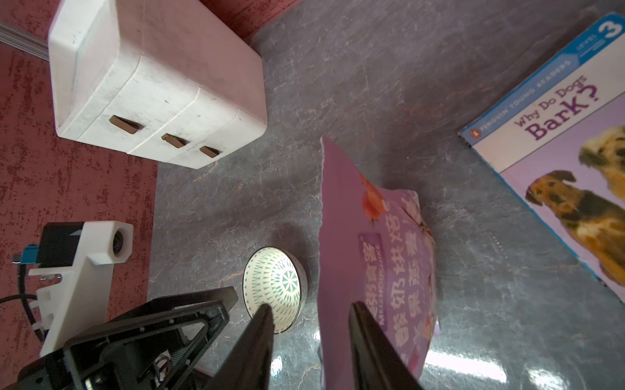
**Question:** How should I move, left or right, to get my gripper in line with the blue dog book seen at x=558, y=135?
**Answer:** Right

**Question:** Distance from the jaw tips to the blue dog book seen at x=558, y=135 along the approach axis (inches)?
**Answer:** 6.5 inches

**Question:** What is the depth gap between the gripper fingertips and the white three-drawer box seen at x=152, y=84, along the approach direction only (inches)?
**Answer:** 10.4 inches

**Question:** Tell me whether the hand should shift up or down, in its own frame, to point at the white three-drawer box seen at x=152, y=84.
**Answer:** Up

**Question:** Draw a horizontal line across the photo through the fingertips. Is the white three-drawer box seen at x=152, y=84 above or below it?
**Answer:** Above

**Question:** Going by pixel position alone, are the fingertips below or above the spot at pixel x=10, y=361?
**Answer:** Above

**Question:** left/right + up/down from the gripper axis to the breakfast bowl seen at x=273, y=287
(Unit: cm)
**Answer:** 6.3 centimeters to the left and 22.3 centimeters down

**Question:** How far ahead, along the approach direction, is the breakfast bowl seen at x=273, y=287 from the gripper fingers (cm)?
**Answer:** 20.9 centimeters

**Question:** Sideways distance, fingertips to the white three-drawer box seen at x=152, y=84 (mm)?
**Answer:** 217 millimeters to the left

